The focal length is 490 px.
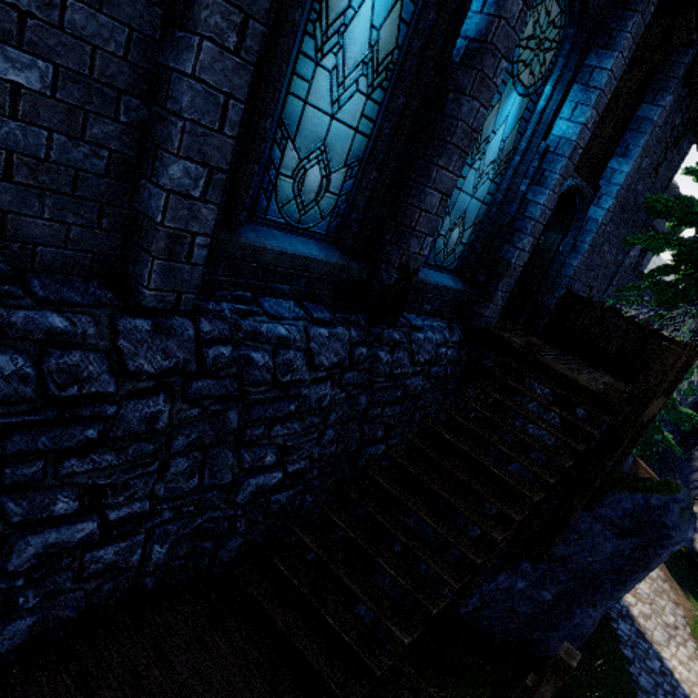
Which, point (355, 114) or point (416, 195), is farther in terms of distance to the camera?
point (416, 195)

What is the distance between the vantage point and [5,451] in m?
3.42

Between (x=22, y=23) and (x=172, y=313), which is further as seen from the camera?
(x=172, y=313)

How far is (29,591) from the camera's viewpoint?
3.86 metres

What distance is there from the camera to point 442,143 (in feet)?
18.6

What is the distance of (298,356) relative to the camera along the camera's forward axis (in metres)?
5.26

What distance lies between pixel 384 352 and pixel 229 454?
2.45 meters

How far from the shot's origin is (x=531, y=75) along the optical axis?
22.7ft

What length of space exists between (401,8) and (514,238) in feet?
13.5

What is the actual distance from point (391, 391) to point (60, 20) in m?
4.91

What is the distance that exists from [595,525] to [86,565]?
9.70 metres

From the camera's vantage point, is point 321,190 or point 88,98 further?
point 321,190

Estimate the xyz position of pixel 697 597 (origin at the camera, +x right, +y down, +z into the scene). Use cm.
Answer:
(1412, 1008, 1789)

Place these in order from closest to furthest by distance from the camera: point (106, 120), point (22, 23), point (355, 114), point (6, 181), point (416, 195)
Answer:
point (22, 23) < point (6, 181) < point (106, 120) < point (355, 114) < point (416, 195)

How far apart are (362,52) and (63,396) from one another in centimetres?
396

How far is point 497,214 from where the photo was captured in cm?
787

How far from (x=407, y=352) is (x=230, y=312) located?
285 cm

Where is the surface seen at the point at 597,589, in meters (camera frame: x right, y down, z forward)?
(6.02, 5.84, 10.88)

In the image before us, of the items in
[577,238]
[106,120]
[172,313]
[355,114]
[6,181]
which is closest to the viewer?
[6,181]

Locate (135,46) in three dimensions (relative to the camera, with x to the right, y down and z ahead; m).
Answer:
(-1.38, -1.95, 3.59)

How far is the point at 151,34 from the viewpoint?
3.62 m

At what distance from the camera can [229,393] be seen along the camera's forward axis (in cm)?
475

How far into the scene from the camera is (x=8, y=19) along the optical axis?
10.2 ft
